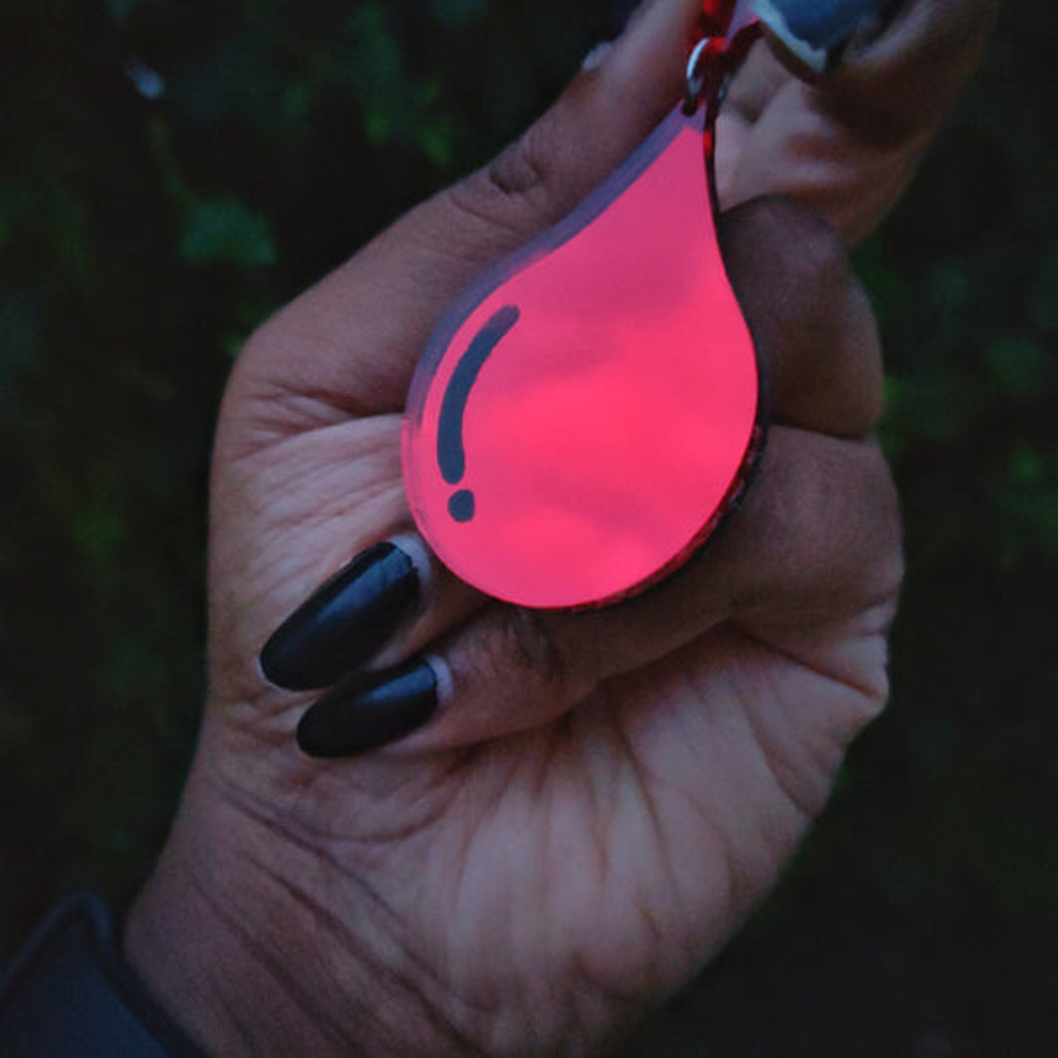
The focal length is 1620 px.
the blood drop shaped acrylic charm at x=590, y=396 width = 44 mm
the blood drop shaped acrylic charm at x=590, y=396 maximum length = 68 mm
